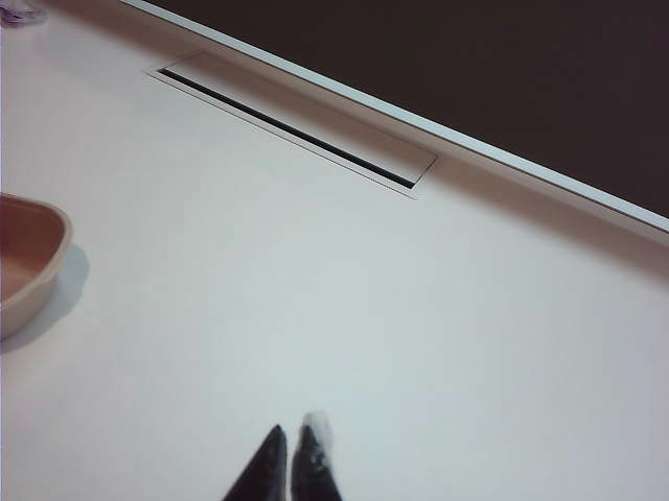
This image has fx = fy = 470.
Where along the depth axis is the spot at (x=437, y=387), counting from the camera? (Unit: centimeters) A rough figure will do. approximately 35 centimeters
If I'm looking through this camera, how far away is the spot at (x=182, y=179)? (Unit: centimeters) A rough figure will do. approximately 48 centimeters
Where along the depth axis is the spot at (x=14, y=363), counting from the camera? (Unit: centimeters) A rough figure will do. approximately 31 centimeters
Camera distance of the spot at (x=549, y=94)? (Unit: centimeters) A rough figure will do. approximately 54 centimeters
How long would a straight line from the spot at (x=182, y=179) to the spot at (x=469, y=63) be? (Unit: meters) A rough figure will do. approximately 0.35 meters
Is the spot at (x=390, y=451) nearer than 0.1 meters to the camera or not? no
